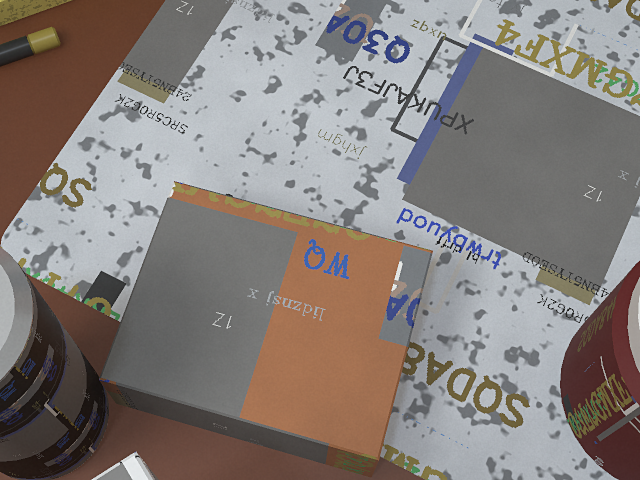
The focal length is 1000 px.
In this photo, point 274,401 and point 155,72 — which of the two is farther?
point 155,72

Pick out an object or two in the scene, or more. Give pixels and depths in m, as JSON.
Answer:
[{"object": "box", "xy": [268, 328], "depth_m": 0.377}]

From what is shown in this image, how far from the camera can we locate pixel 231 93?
1.515 feet

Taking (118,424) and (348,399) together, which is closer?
(348,399)

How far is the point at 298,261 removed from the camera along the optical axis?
38.7 cm

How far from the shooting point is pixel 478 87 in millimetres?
466

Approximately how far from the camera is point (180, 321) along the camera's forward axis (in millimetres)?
377

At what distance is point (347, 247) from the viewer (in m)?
0.390

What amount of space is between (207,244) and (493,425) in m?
0.137

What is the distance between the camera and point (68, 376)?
1.082 ft

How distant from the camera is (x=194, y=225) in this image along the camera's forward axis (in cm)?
39.2

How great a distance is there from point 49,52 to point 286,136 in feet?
0.393

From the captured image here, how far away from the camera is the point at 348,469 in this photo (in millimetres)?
393

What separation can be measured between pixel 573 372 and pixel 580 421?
0.019 m

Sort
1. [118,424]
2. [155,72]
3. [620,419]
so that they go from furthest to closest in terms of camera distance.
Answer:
[155,72] → [118,424] → [620,419]

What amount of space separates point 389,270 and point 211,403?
8.5cm

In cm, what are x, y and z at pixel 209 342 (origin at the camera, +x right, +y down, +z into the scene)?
(-4.1, 3.8, 37.4)

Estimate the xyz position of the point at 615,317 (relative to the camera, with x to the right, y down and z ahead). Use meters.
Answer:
(0.101, 0.026, 0.341)
